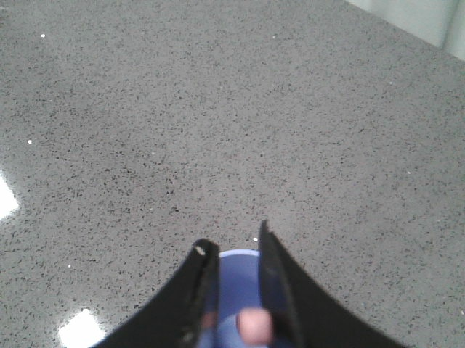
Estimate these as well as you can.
Prompt: For alignment with the chopstick at column 254, row 326, how should the TCP move across and up or down in its own frame?
Response: Roughly 0.2 inches right and 0.5 inches down.

Prompt: Along the approach direction, how far is the cup at column 240, row 280 past the fingertips?
Response: 3.8 inches in the pointing direction.

Prompt: How far into the scene is the chopstick at column 254, row 326, counting from the camera?
Response: Close to 4.2 inches.

Prompt: teleop check: sideways distance from claw to the cup at column 240, row 280?
Response: Just about 0.1 inches right.

